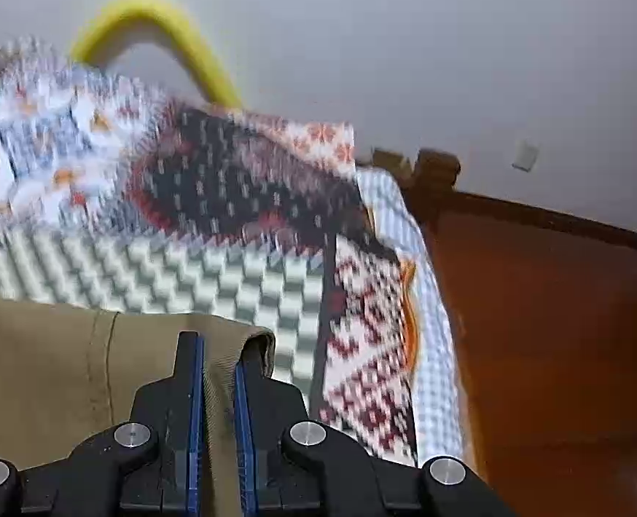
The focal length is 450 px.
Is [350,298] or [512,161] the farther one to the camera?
[512,161]

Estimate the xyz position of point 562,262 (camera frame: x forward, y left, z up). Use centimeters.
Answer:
(151.2, -92.4, -2.4)

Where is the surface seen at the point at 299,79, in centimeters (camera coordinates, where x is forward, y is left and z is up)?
(124.1, 3.8, 51.8)

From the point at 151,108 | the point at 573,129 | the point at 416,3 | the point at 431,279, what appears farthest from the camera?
the point at 573,129

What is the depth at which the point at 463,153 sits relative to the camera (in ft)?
4.697

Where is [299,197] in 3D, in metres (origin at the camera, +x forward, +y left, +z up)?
(0.406, 0.017, 0.055)

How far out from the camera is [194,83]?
1.202 meters

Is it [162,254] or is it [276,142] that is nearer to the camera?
[162,254]

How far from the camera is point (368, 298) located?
1.121 feet

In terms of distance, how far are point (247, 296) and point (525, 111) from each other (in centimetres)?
134.0

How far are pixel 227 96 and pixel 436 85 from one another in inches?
24.90

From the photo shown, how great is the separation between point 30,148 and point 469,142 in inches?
52.04

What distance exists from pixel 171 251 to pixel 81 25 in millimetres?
1119

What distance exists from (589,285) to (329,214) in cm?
147.6

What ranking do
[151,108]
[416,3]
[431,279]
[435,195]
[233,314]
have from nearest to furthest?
[233,314], [151,108], [431,279], [435,195], [416,3]

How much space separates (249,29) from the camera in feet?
3.701

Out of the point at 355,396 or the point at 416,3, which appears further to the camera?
the point at 416,3

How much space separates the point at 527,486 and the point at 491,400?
24.6 centimetres

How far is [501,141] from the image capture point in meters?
1.400

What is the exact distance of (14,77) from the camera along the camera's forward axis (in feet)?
1.418

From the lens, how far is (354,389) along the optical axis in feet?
0.949

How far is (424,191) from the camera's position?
29.34 inches

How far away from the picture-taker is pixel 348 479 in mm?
72
